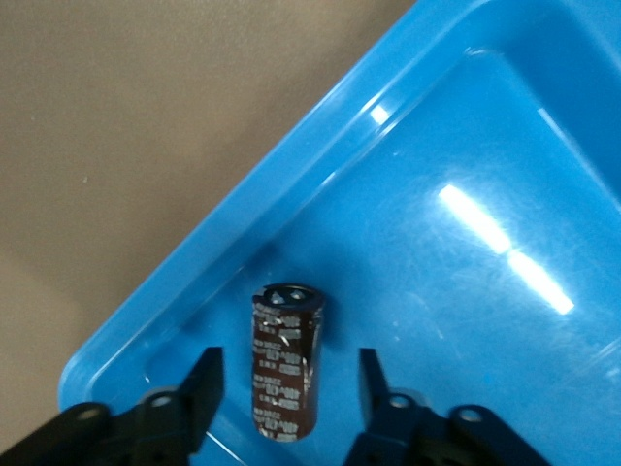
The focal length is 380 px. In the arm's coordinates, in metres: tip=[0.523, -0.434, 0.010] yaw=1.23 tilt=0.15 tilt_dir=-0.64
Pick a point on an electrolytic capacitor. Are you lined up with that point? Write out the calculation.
Electrolytic capacitor: at (287, 320)
Going straight down, the gripper lands at: (290, 379)
Gap right in the image ≈ 0.002 m
Gap up in the image ≈ 0.035 m
Image right, in the arm's axes = (cos(yaw), sin(yaw)) = (cos(1.23), sin(1.23)) = (0.334, 0.942)
Image up, in the arm's axes = (-sin(yaw), cos(yaw)) = (-0.942, 0.334)
Move = gap right × image right + gap up × image up = 0.002 × (0.334, 0.942) + 0.035 × (-0.942, 0.334) = (-0.032, 0.014) m
Target = tip + move = (0.523, -0.434) + (-0.032, 0.014) = (0.491, -0.420) m
Length of the move = √((-0.032)² + 0.014²) = 0.035 m
Lined up (within 0.02 m)? 0.035 ≥ 0.02, so no
